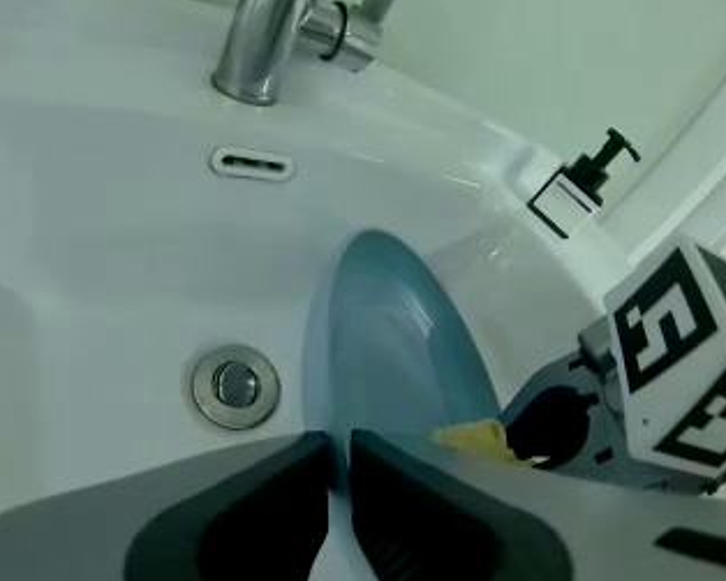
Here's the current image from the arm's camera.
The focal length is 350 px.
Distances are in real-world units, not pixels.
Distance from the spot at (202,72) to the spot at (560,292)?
I get 0.373 m.
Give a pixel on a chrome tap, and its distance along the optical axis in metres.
(271,21), 0.169 m
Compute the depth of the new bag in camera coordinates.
I can't find the new bag in this picture.
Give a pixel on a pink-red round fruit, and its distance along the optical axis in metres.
I'd need a view that shows the pink-red round fruit, and this one doesn't.
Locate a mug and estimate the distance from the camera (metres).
No mug in view, so I can't say.
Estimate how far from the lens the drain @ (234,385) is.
0.234 m from the camera.
